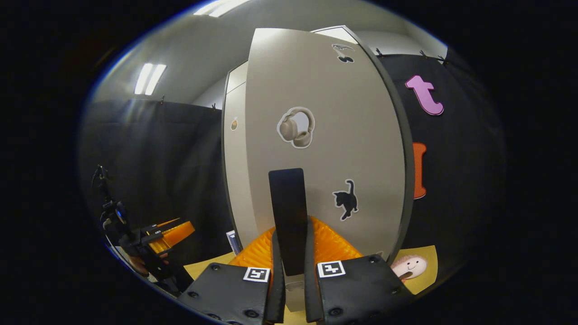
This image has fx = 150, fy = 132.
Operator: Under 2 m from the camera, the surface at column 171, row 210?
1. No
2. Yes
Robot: 2
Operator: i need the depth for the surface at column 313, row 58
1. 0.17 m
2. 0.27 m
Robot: 1
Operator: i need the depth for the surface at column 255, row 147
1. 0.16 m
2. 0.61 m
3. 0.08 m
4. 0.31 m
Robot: 1
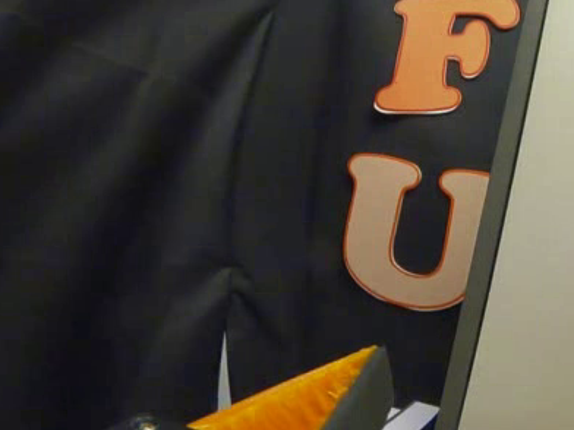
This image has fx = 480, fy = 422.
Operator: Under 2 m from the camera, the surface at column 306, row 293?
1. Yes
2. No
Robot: 1
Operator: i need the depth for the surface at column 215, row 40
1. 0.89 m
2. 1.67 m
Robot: 1
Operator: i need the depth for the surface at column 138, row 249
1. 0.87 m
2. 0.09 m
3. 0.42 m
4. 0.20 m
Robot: 1
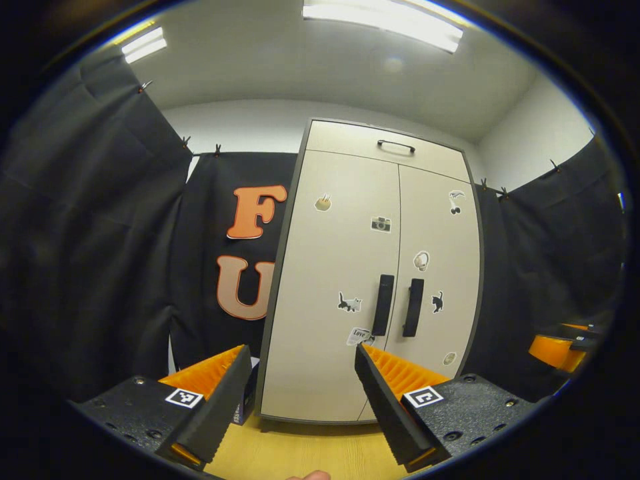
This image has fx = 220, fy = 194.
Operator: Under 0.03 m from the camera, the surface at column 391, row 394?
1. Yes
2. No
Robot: 2
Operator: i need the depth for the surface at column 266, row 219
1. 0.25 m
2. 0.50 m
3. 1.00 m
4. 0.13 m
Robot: 3
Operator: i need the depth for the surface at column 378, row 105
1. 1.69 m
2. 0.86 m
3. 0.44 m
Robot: 1
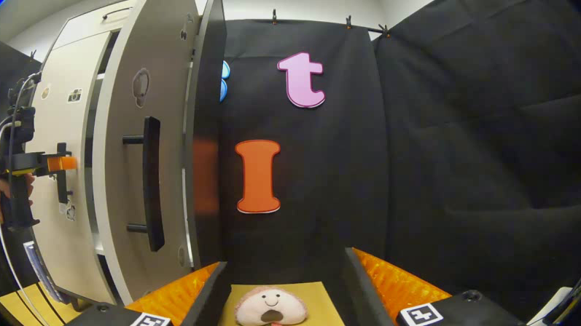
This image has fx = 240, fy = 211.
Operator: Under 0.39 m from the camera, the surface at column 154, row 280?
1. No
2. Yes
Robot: 2
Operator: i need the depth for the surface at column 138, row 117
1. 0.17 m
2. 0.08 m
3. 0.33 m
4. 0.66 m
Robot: 1
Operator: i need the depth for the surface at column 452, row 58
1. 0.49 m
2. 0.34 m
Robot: 1
